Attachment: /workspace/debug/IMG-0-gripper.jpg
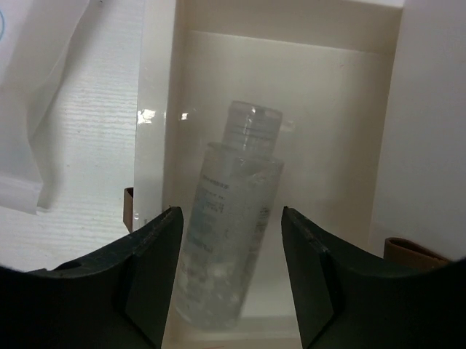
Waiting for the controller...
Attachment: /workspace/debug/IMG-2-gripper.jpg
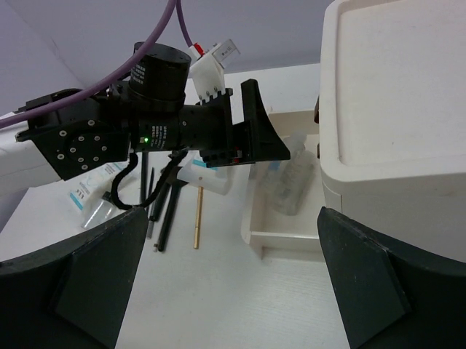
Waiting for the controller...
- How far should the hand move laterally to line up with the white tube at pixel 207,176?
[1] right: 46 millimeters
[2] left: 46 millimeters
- 2
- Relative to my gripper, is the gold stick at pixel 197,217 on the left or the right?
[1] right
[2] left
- 2
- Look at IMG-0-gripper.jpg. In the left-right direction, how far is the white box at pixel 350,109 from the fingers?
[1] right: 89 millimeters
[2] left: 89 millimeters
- 1
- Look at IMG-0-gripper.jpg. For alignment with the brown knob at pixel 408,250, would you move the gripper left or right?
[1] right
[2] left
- 1
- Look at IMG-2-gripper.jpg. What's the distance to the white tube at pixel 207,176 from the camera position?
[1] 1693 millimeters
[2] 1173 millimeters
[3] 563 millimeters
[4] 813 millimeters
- 3
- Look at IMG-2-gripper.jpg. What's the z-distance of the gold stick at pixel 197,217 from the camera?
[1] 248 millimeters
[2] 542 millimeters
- 2
